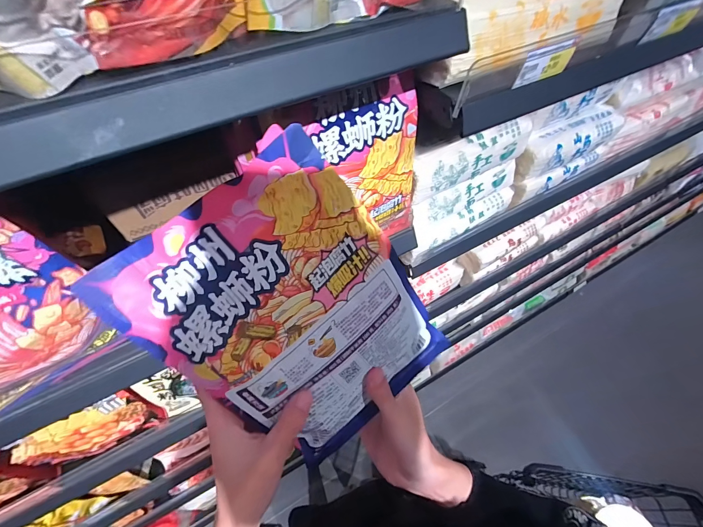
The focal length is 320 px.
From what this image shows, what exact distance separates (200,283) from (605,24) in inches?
19.26

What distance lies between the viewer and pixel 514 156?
0.521 m

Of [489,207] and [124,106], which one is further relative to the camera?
[489,207]

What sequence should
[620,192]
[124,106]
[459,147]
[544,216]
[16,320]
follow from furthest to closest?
[620,192] > [544,216] > [459,147] > [16,320] > [124,106]

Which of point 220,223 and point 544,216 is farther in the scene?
point 544,216

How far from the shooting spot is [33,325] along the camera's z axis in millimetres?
280

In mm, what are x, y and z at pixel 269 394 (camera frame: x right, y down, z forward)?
(-64, 102, 249)

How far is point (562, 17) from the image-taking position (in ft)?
1.057

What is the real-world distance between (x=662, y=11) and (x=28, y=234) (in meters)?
0.670

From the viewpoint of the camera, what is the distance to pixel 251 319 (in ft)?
0.777

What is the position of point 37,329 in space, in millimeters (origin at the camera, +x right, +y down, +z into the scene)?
(-280, 59, 284)

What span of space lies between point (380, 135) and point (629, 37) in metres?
0.320

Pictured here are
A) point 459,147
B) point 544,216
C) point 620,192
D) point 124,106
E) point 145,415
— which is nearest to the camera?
point 124,106

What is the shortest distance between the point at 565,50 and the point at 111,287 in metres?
0.464

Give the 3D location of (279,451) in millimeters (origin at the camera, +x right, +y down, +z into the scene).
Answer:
(-56, 147, 248)

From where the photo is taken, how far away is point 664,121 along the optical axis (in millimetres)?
671

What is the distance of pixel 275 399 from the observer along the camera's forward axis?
0.254 meters

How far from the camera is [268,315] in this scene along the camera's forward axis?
0.779 feet

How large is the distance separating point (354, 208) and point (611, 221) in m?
1.265

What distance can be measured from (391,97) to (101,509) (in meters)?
0.994

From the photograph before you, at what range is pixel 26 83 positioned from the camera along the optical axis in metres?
0.171

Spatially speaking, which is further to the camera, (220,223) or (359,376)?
(359,376)

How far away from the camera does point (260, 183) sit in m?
0.225
